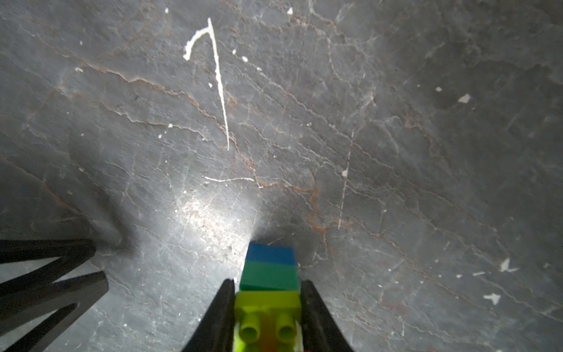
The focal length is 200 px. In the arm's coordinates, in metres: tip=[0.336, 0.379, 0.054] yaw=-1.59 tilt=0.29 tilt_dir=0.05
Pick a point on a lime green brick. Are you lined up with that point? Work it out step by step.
Lime green brick: at (267, 300)
Going straight down, the gripper lands at: (273, 288)
Gap right in the picture ~ -0.002 m
Gap up in the picture ~ 0.004 m
Picture right, in the arm's axes = (cos(yaw), sin(yaw)) = (cos(-1.59), sin(-1.59)) = (-0.019, -1.000)
Picture up, in the arm's axes = (-sin(yaw), cos(yaw)) = (1.000, -0.019)
Move = gap right * picture right + gap up * picture up = -0.002 * (-0.019, -1.000) + 0.004 * (1.000, -0.019) = (0.004, 0.002) m
New position = tip + move = (0.336, 0.379) + (0.004, 0.002) = (0.340, 0.381) m
Length of the move = sqrt(0.004**2 + 0.002**2) = 0.004 m
Lined up (within 0.02 m)? 0.004 < 0.02, so yes
